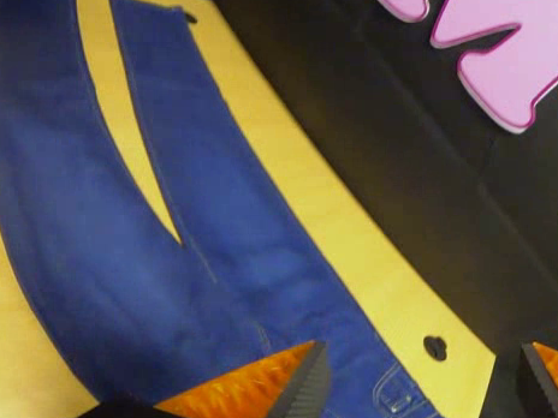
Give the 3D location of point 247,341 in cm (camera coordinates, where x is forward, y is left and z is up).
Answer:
(35.5, 4.0, -14.3)

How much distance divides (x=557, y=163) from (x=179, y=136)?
0.495 metres

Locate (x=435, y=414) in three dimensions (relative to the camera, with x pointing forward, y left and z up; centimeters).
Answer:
(40.6, -17.1, -31.2)

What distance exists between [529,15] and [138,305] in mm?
559

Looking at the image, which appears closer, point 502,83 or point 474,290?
point 502,83

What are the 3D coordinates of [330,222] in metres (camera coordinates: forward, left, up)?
(0.582, -0.077, -0.024)

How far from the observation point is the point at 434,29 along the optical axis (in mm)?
422

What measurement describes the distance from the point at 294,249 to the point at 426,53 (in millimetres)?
341

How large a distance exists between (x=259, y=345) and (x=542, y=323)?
0.452 meters

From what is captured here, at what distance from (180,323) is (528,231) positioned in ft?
1.501

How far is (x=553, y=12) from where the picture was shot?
1.050 ft

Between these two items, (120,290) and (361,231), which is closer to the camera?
(120,290)

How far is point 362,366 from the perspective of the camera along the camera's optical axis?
0.413 metres

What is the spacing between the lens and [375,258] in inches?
23.23

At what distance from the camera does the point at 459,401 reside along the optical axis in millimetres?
458

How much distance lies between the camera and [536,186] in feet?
1.367

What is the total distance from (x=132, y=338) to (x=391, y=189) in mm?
444

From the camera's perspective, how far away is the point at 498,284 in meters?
0.512

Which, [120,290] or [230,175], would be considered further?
[230,175]

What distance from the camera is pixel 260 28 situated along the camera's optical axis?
2.114 feet

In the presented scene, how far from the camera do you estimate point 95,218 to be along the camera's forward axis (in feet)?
1.103
